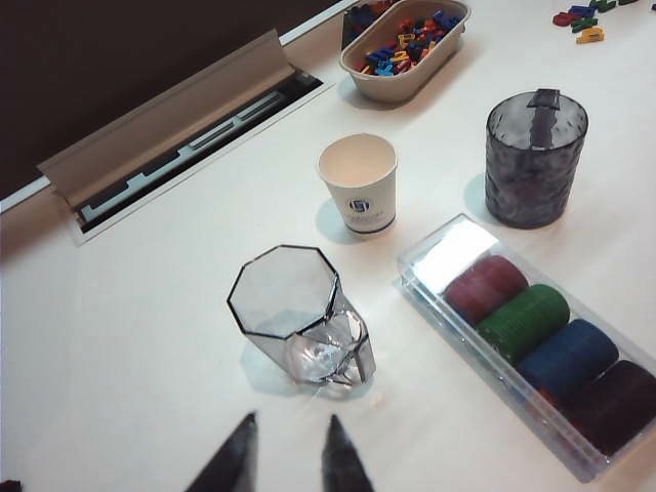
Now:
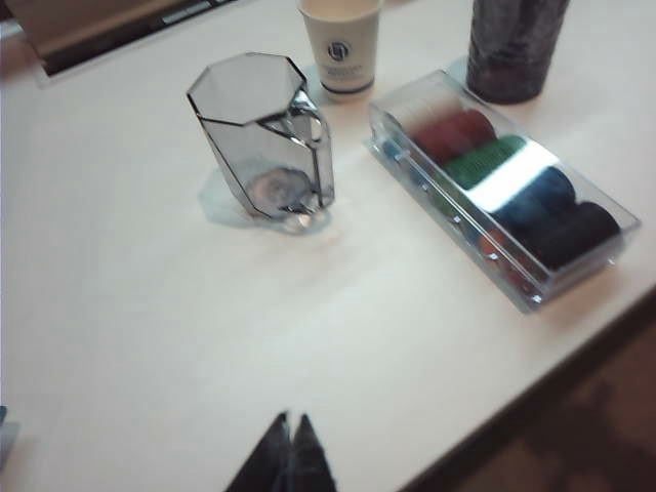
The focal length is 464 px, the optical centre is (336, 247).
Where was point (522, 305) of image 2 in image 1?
[577, 472]
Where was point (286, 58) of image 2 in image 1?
[316, 250]
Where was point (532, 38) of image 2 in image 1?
[550, 177]
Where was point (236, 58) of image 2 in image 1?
[267, 250]
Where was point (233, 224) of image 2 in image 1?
[277, 392]
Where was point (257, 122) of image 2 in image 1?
[298, 333]
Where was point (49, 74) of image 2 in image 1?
[84, 229]
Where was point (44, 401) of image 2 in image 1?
out of view
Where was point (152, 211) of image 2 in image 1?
[200, 381]
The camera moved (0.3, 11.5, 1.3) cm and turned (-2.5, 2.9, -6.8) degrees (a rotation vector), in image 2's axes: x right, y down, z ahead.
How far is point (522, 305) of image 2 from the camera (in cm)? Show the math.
Match in image 1: (577, 472)
Lens distortion: small
Without the rotation = (577, 472) rotated by (2.5, -2.9, 6.8) degrees = (518, 467)
Shift in y = 467 - 305 = 162 px
Pixels from centre = 467 - 247 = 220 px
Depth = (focal length * move down - pixels from centre * move ahead) / shift = (464 * 11.5 - 220 * 1.3) / 162 = (5336 - 286) / 162 = 5050 / 162 = 31.2 cm
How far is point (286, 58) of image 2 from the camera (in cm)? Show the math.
Match in image 1: (316, 250)
Lens distortion: small
Without the rotation = (316, 250) rotated by (2.5, -2.9, 6.8) degrees = (293, 226)
Shift in y = 226 - 58 = 168 px
Pixels from centre = 226 - 247 = -21 px
Depth = (focal length * move down - pixels from centre * move ahead) / shift = (464 * 11.5 - (-21) * 1.3) / 168 = (5336 - (-27.3)) / 168 = 5363.3 / 168 = 31.9 cm
